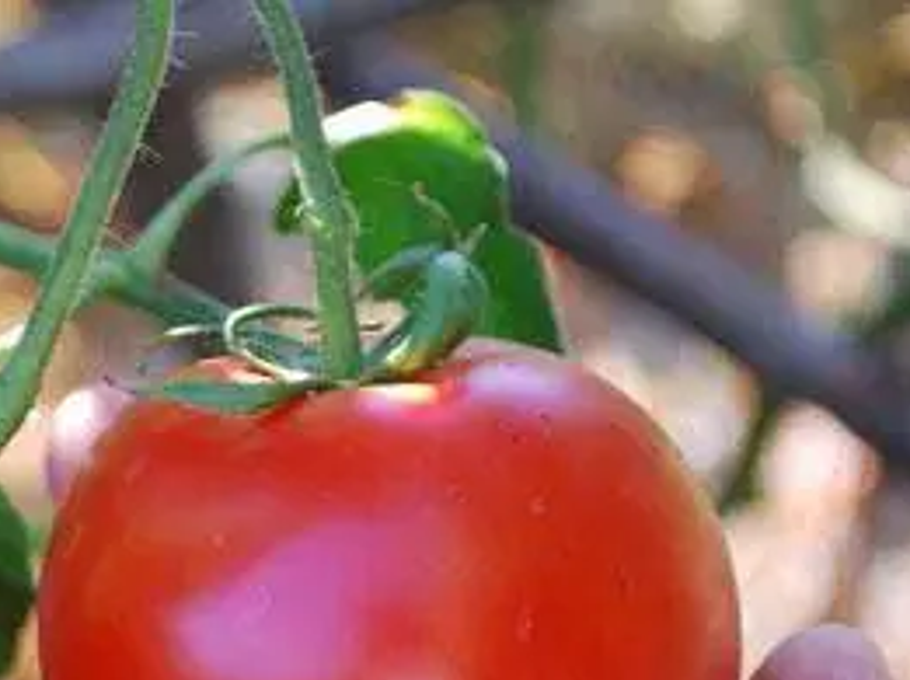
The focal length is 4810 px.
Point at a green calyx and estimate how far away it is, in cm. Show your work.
Position in the image: (301, 350)
Edge pixels: (137, 392), (486, 291)
Apparent span = √((486 − 137)² + (392 − 291)²) = 363 px
Real span ≈ 3.8 cm
Distance = focal length × real span ÷ apparent span = 4810 × 3.8 ÷ 363 = 50.4 cm
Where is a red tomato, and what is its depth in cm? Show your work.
Position in the image: (402, 639)
Edge pixels: (40, 612), (737, 667)
Apparent span = √((737 − 40)² + (667 − 612)²) = 699 px
Real span ≈ 7.2 cm
Distance = focal length × real span ÷ apparent span = 4810 × 7.2 ÷ 699 = 49.5 cm
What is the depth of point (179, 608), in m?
0.498
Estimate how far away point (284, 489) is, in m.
0.493
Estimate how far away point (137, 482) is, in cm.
50.3
